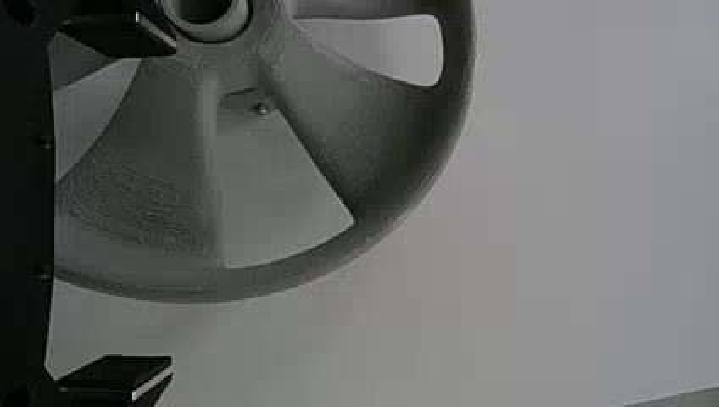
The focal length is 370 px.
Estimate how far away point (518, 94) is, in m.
0.292
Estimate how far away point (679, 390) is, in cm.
28.3
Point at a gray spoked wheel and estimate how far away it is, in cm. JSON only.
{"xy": [375, 124], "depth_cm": 20.4}
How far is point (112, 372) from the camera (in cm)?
11.1
